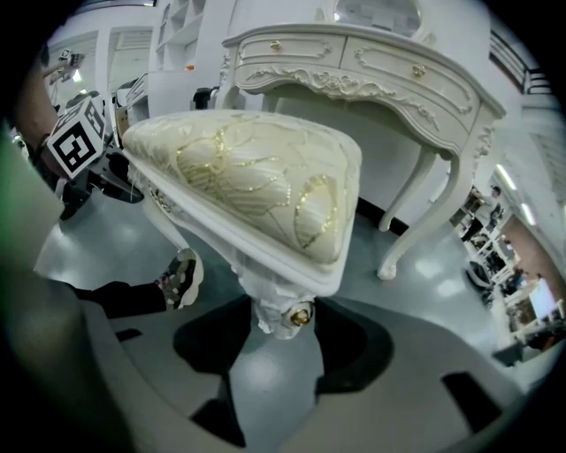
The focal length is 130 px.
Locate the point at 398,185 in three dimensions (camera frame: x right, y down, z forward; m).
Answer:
(0.661, -0.253, 0.621)

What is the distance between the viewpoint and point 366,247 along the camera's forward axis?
622 mm

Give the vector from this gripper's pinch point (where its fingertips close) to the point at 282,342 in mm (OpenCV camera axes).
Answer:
(0, 279, 213)

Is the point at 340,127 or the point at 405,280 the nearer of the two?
the point at 405,280

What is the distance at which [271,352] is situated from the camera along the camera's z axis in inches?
11.56

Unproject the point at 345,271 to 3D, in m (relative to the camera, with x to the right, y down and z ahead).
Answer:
(0.250, 0.176, 0.514)

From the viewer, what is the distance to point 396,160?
21.80 inches

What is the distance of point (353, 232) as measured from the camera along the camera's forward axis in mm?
682

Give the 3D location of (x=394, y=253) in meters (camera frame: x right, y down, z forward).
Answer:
(0.433, 0.098, 0.436)

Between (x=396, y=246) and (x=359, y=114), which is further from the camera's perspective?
(x=359, y=114)

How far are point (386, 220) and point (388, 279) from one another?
1.220ft

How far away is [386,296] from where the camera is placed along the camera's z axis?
0.449m

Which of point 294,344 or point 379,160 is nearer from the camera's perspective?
point 294,344

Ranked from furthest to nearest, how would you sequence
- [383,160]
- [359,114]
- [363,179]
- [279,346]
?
[363,179]
[383,160]
[359,114]
[279,346]

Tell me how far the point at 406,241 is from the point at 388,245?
310 millimetres

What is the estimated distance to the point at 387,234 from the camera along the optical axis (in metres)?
0.724

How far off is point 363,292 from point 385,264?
15.1 centimetres

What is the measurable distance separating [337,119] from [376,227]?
2.215 feet

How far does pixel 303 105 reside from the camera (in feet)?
1.996

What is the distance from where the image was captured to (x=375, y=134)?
0.533 meters

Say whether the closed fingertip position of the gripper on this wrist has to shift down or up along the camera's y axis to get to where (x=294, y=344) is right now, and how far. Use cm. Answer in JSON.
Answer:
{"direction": "down", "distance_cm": 28.7}

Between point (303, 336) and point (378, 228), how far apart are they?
0.746m

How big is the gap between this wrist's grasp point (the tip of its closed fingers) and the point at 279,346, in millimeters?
350

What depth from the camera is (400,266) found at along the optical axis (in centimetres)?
56.8

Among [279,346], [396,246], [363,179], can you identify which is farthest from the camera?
[363,179]
